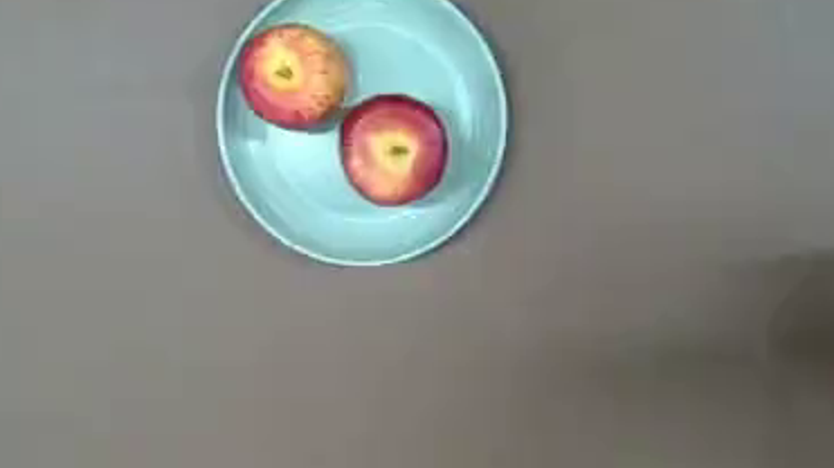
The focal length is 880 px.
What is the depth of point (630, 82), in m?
0.611
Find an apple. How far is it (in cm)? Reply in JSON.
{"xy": [390, 138], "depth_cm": 56.2}
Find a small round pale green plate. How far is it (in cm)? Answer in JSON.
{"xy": [410, 43], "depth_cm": 60.4}
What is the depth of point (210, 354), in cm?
65.4
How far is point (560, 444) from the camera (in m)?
0.657
